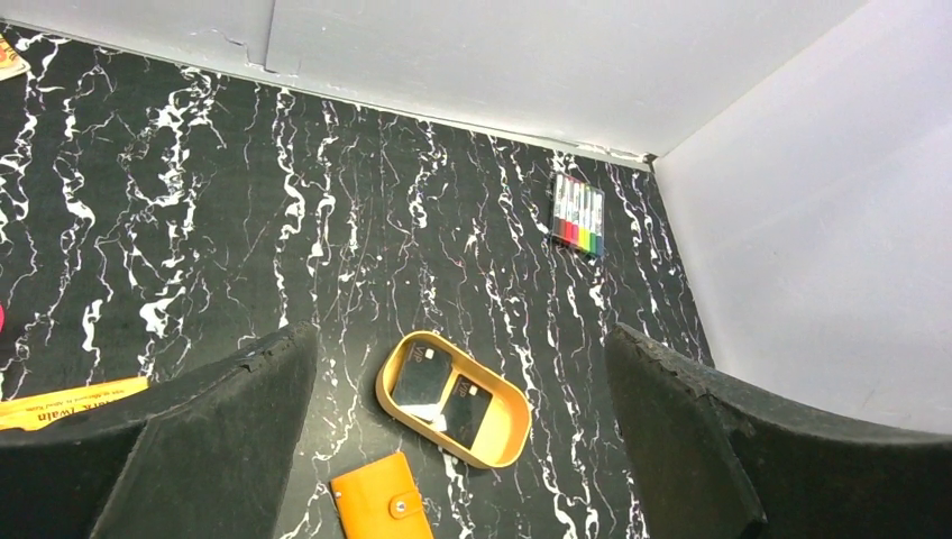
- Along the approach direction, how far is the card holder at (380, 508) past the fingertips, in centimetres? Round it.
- 5 centimetres
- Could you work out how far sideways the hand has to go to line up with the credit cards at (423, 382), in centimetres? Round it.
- Left by 5 centimetres
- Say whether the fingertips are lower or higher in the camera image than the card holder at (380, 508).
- Higher
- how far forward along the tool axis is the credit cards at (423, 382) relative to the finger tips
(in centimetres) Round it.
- 18 centimetres
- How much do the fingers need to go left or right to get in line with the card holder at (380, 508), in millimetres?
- Left by 88 millimetres
